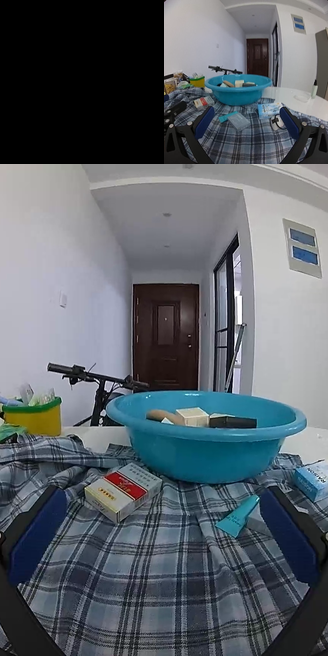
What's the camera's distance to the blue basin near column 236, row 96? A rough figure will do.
Approximately 27 centimetres
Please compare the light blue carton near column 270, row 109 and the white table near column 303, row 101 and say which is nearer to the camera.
The light blue carton
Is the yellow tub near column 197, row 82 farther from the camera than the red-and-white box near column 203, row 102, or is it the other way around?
The yellow tub
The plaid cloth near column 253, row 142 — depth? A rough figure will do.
Approximately 15 centimetres
